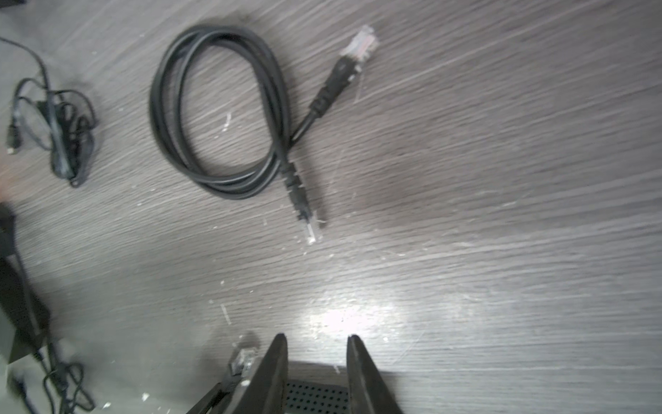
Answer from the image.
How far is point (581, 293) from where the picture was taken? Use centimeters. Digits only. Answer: 12.2
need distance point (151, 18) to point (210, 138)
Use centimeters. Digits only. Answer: 9.0
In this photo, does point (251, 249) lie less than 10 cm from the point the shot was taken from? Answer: No.
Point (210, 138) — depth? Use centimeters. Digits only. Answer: 16.5
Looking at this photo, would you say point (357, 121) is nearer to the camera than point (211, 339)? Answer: Yes.
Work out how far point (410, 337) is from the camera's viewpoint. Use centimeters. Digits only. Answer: 14.8
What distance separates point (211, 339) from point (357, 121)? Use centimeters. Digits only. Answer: 19.6
